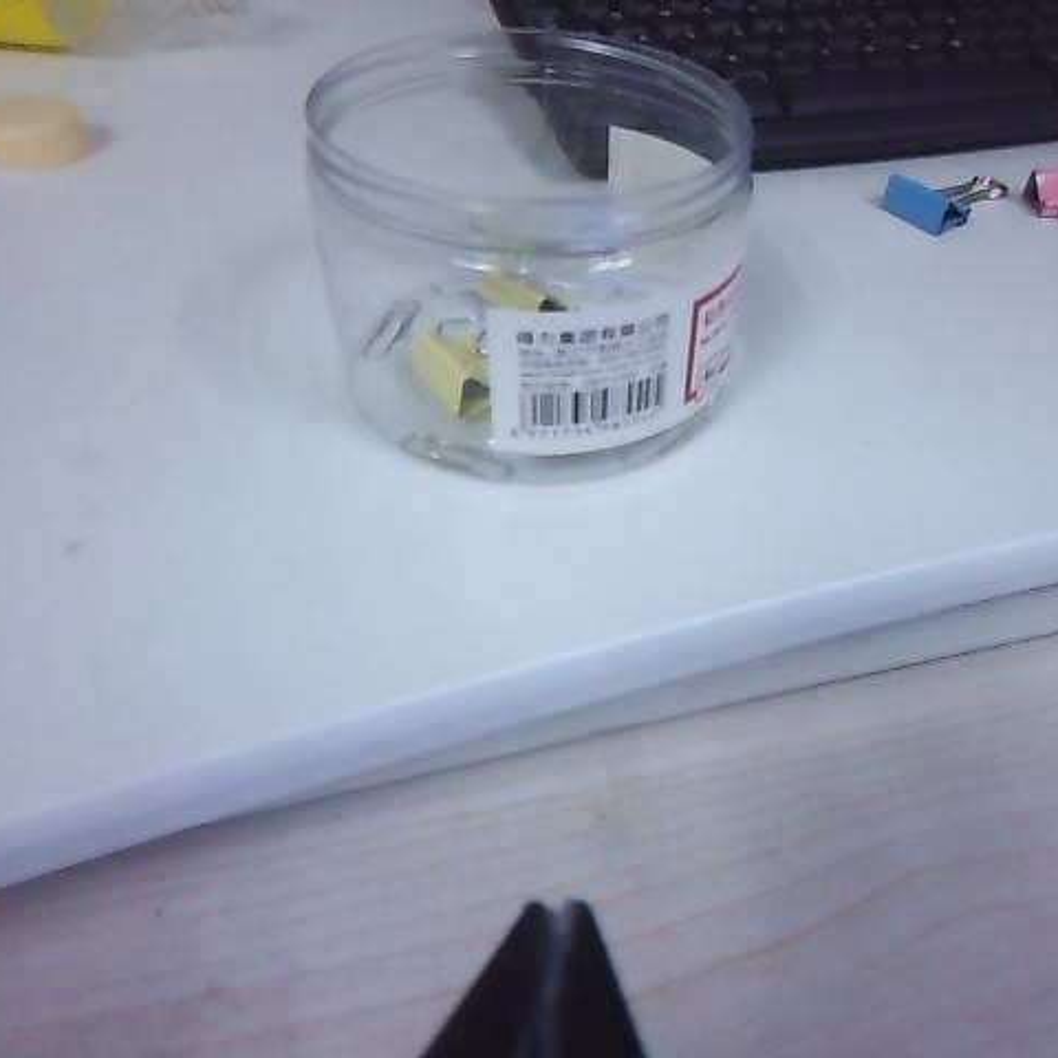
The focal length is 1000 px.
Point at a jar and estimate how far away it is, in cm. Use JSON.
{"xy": [527, 247], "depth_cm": 19.4}
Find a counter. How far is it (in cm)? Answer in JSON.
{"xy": [157, 574], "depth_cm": 20.7}
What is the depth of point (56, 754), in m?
0.17
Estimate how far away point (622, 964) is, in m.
0.21
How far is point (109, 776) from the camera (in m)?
0.17
